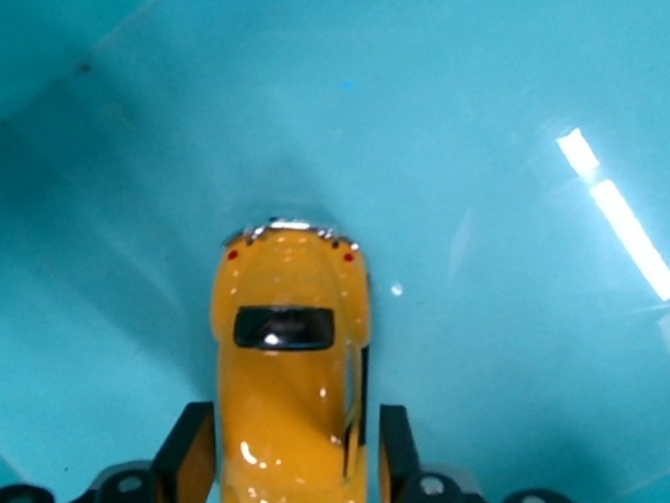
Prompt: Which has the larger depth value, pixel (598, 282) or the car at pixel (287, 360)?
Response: pixel (598, 282)

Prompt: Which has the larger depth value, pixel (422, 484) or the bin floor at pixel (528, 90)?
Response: bin floor at pixel (528, 90)

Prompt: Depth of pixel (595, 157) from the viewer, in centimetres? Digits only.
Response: 16.7

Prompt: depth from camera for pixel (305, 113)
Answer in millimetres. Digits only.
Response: 165

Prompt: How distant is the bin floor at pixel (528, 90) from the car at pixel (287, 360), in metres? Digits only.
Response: 0.100

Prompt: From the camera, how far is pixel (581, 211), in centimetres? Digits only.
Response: 17.2

